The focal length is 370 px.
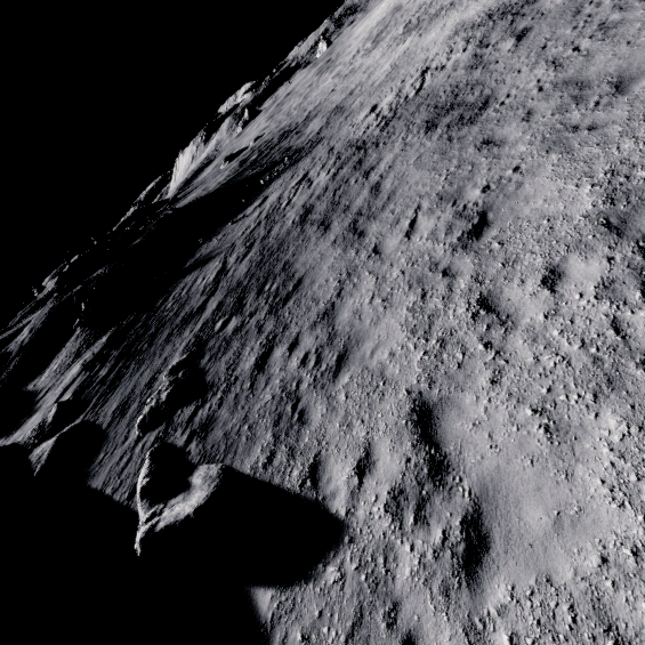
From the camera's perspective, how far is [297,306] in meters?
10.4

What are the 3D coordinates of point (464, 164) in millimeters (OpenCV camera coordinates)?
(3763, -4185, 9442)

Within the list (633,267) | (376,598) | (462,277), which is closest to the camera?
(376,598)

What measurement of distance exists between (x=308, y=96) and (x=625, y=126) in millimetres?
55240

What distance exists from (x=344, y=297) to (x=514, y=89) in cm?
798

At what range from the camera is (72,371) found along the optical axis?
65.9ft

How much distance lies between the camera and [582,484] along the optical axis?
12.5ft

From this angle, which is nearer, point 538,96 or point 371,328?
point 371,328

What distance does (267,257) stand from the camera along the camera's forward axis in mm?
14430

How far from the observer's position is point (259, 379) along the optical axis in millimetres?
9243

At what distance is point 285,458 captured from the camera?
700 cm

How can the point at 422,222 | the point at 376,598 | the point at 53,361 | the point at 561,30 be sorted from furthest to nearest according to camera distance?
the point at 53,361 → the point at 561,30 → the point at 422,222 → the point at 376,598

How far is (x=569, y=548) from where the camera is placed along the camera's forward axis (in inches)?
141

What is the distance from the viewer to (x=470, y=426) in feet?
16.5

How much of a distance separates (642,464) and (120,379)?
54.5 feet

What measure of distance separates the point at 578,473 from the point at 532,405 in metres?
0.92

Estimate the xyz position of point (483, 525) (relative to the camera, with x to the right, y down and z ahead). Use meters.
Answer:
(1.86, 2.33, 4.20)

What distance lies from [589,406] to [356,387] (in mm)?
3708

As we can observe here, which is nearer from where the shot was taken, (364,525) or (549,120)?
(364,525)

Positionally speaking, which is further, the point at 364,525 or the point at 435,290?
the point at 435,290

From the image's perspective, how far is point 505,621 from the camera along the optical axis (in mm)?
3590

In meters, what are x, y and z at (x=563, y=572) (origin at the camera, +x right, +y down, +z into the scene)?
(2.33, 2.40, 3.51)

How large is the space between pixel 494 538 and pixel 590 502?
1.06 metres
